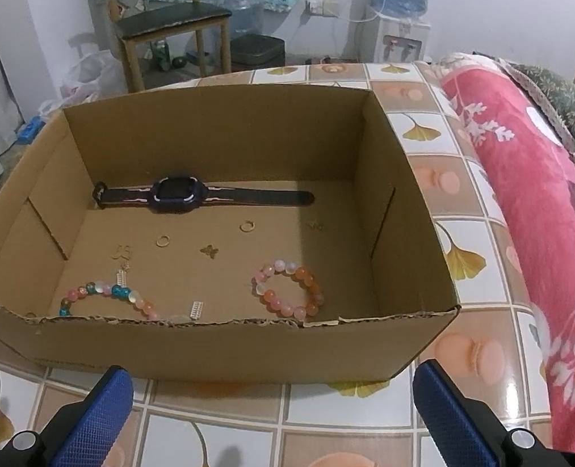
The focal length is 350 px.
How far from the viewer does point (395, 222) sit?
0.24 m

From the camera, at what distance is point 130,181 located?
0.36 meters

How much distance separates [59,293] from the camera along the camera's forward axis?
0.890 ft

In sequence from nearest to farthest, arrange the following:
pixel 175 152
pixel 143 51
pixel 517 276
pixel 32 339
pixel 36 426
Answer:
pixel 32 339 < pixel 36 426 < pixel 517 276 < pixel 175 152 < pixel 143 51

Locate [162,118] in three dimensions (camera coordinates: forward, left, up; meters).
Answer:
(0.307, 0.118, 0.112)

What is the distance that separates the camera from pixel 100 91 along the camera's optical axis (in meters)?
1.26

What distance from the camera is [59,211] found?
0.28 meters

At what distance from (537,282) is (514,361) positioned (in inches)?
4.78

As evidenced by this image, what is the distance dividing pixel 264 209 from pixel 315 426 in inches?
8.13

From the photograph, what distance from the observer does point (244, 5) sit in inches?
54.98

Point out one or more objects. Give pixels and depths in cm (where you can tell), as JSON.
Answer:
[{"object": "open cardboard box", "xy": [218, 350], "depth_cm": 17.3}, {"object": "pink flowered bedspread", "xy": [558, 260], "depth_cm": 29.4}, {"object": "long multicolour bead bracelet", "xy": [110, 294]}, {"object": "round pink-orange bead bracelet", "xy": [289, 288]}, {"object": "dark purple watch", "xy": [184, 193], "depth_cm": 33.5}]

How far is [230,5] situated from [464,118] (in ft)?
4.48

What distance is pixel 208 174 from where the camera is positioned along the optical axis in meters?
0.36

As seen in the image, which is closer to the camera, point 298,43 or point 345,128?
point 345,128

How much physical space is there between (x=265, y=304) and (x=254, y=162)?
0.15 metres

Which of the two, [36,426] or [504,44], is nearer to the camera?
[36,426]

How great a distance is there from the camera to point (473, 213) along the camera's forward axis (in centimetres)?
32.8

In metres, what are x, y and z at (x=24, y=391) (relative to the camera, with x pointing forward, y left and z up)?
(0.210, 0.223, -0.127)
